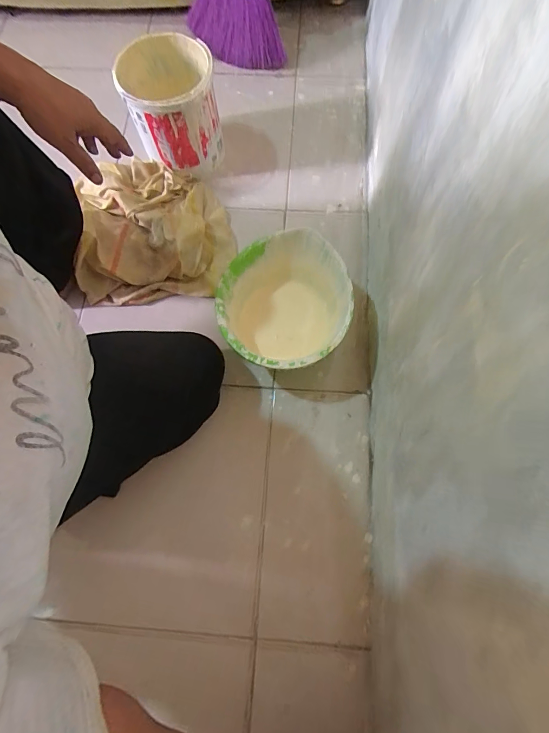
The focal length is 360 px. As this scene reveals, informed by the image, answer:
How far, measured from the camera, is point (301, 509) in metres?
0.617

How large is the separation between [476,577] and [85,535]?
1.998ft

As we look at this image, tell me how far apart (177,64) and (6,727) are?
39.43 inches

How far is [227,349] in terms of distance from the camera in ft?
2.322

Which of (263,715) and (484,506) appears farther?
(263,715)

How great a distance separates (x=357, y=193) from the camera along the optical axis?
84.2 centimetres

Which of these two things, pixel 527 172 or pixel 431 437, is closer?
pixel 527 172

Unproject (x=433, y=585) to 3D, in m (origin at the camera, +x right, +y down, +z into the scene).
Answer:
(0.158, 0.217, 0.355)

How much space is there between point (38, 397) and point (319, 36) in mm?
1372

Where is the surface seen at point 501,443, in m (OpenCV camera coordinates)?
(0.168, 0.057, 0.265)

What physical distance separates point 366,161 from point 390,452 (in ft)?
2.208

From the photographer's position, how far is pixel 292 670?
1.806 feet

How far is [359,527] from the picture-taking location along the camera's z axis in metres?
0.610

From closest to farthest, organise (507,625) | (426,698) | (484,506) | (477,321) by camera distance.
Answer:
(507,625) → (484,506) → (477,321) → (426,698)

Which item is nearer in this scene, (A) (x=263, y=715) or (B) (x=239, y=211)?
(A) (x=263, y=715)

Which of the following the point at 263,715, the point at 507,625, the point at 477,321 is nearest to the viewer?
the point at 507,625

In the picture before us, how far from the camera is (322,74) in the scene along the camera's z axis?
114.5cm

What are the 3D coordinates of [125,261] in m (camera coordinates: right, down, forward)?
(-0.311, -0.218, 0.745)

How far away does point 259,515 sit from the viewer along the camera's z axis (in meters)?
0.620

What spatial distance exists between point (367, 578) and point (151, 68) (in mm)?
1084

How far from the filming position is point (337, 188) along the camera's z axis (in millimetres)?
855

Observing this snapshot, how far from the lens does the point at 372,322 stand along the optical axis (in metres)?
0.712

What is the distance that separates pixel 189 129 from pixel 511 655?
90.3cm
